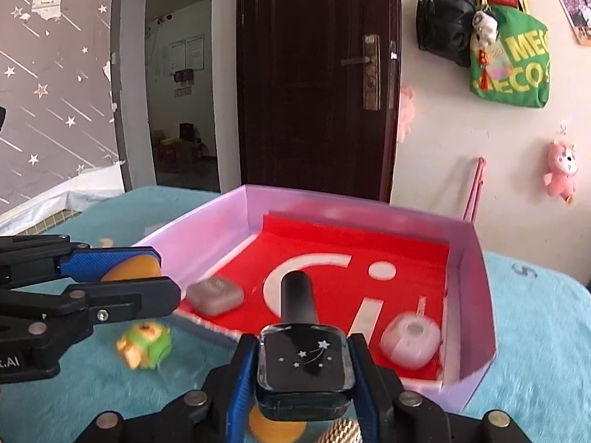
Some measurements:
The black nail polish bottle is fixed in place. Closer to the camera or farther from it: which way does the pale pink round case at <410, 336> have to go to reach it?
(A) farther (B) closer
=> B
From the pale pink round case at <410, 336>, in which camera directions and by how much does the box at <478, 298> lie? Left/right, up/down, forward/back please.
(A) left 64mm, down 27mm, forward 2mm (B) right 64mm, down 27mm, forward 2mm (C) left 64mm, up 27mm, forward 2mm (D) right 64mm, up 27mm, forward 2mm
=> D
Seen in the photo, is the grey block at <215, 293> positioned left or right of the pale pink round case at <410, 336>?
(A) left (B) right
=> A
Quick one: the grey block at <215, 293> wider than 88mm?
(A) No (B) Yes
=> A
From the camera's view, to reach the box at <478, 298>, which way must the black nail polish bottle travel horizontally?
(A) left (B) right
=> B
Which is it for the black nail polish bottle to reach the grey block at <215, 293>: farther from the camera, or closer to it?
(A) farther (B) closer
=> A
